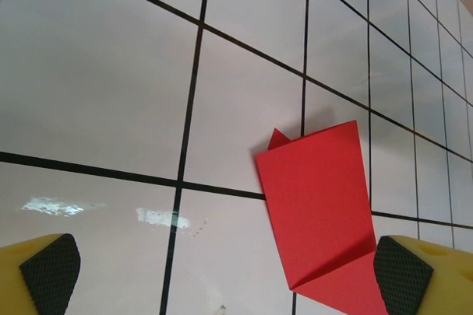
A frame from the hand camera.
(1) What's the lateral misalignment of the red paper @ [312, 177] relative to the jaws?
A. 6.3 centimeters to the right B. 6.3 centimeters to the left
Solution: A. 6.3 centimeters to the right
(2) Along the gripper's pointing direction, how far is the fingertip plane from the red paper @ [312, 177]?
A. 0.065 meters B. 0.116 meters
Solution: B. 0.116 meters
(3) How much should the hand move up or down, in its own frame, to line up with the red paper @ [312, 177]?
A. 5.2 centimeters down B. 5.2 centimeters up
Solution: A. 5.2 centimeters down
